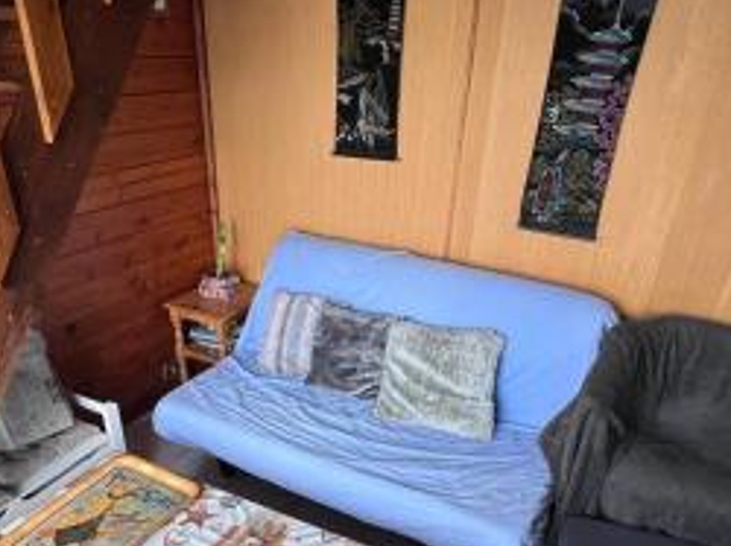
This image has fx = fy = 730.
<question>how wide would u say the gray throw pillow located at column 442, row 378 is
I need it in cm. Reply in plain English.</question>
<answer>Close to 42 centimetres.</answer>
